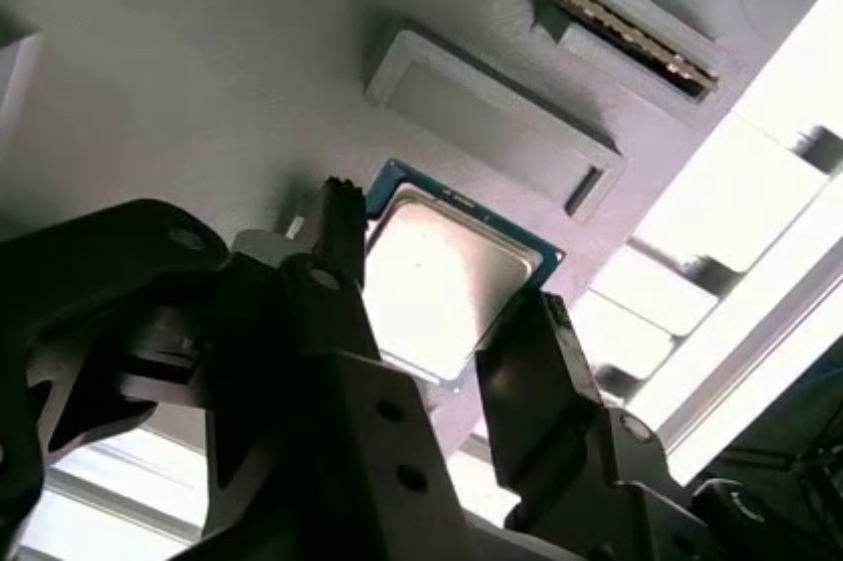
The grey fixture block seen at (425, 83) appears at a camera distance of 16.8 cm.
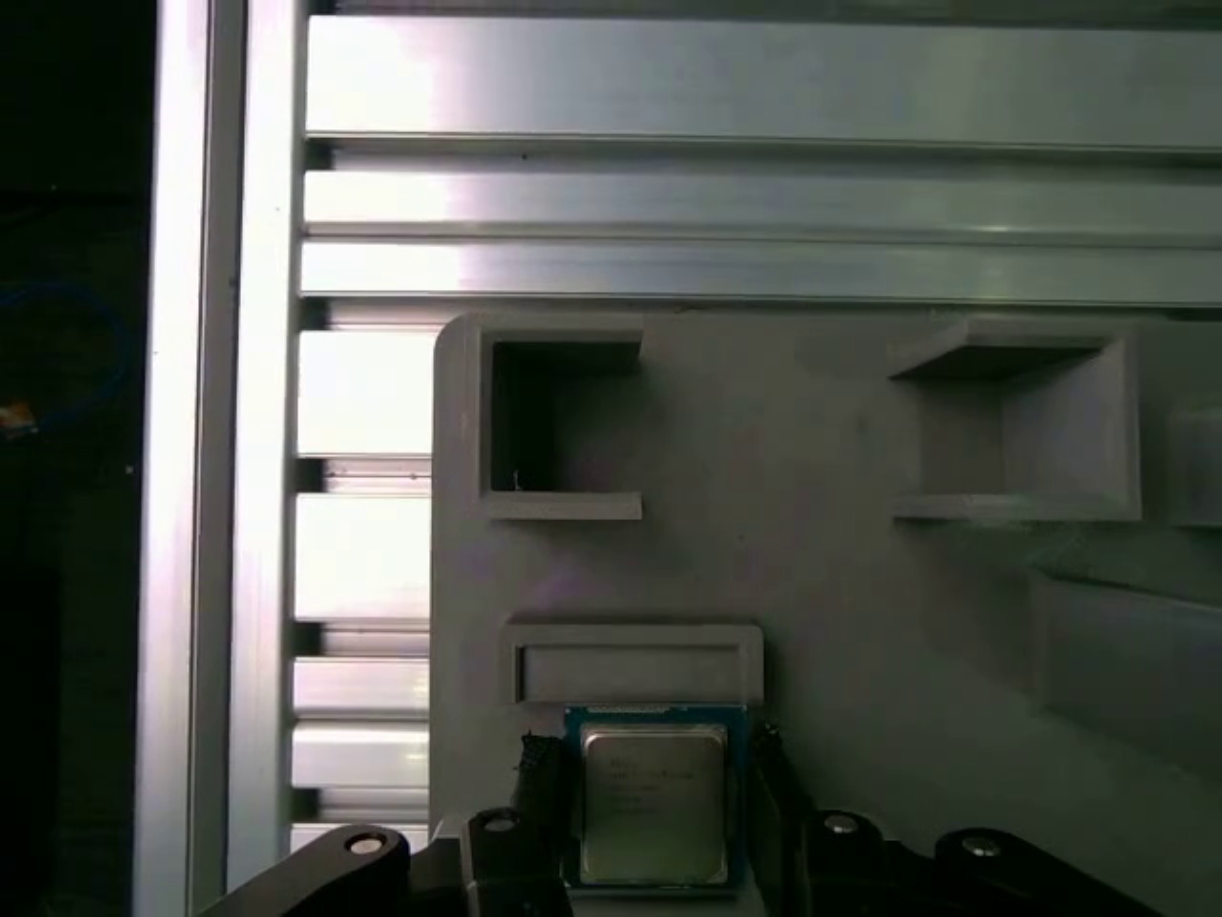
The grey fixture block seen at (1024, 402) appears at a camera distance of 16.9 cm.
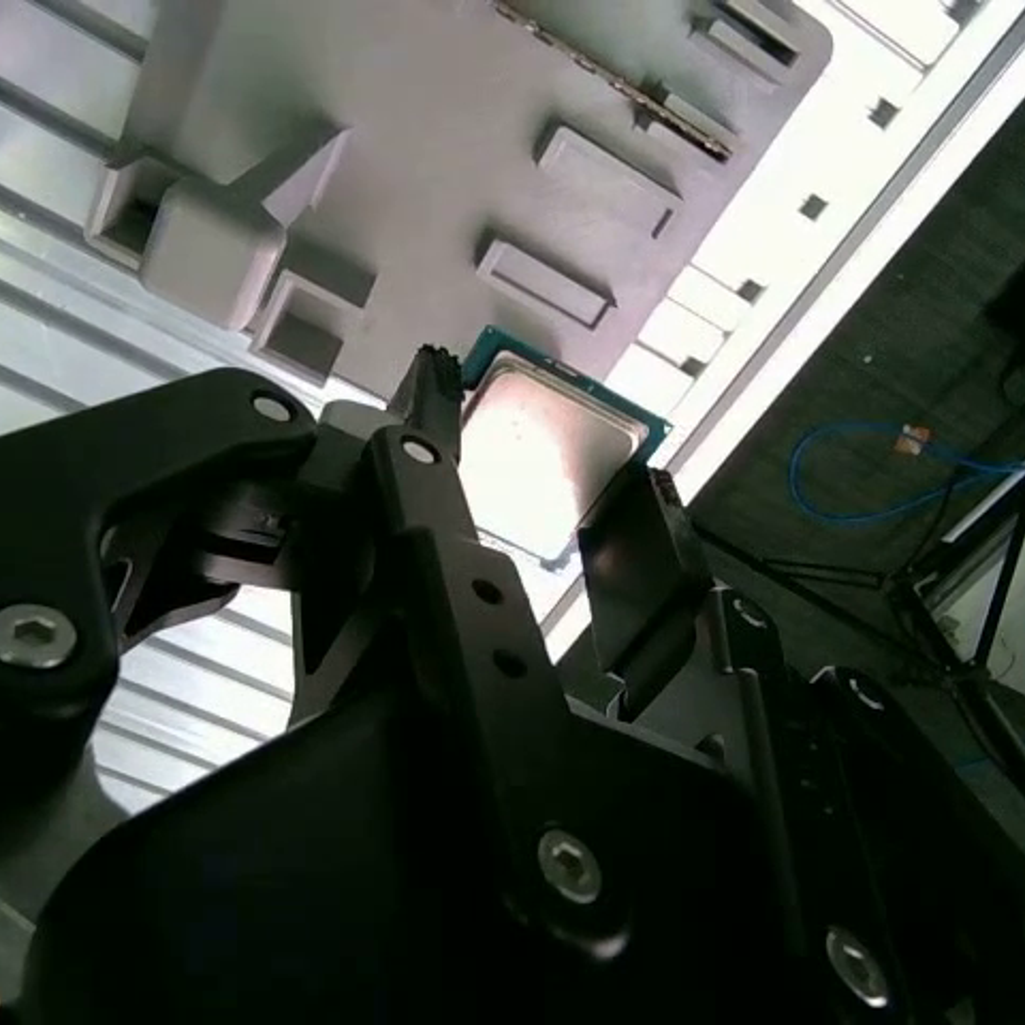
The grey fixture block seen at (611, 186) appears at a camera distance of 31.9 cm.
